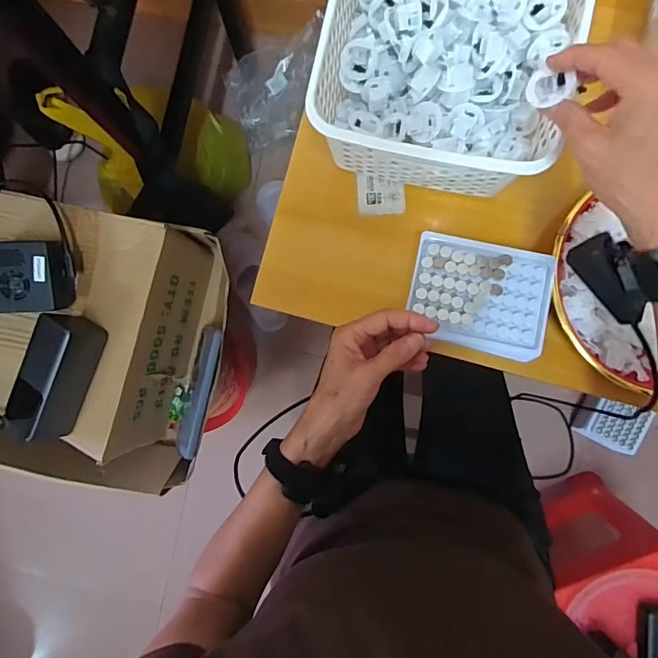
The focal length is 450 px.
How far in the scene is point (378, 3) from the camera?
1.290 feet

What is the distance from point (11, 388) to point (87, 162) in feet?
2.427

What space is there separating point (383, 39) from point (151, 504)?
1104mm

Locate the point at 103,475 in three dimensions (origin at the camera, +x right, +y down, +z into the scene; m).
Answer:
(-0.275, 0.179, 0.552)

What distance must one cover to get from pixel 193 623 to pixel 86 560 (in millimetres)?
885

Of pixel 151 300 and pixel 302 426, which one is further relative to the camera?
pixel 151 300

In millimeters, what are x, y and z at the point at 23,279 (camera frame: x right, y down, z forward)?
(-310, -51, 458)

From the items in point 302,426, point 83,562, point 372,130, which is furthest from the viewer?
point 83,562

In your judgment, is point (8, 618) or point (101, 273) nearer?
point (101, 273)

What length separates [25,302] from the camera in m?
0.463

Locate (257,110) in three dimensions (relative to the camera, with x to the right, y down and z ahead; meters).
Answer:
(-0.152, -0.466, 0.963)

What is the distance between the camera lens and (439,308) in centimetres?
42.6

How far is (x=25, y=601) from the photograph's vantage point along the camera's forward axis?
97.5cm

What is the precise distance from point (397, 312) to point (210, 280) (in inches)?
13.78

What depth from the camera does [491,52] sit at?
376mm

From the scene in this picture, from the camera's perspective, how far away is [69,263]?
49.1cm

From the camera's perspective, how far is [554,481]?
0.889m

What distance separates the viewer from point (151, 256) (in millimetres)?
481

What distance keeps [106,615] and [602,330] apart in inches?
45.71

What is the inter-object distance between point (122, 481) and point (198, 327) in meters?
0.217

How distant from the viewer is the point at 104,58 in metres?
0.497

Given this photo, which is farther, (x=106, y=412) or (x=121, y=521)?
(x=121, y=521)

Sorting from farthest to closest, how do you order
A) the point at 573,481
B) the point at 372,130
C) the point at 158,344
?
1. the point at 573,481
2. the point at 158,344
3. the point at 372,130
